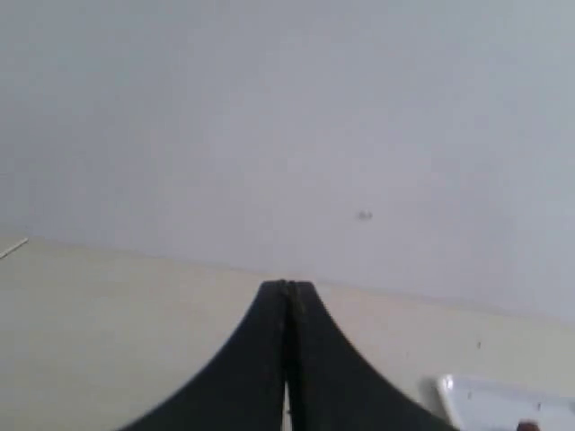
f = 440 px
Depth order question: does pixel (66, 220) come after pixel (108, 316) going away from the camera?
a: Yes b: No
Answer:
a
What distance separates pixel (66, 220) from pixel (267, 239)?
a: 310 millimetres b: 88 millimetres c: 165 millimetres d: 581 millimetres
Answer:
a
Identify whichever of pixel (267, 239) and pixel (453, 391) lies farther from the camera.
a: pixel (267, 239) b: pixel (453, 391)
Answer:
a
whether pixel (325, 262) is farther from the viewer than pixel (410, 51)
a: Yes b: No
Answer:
a
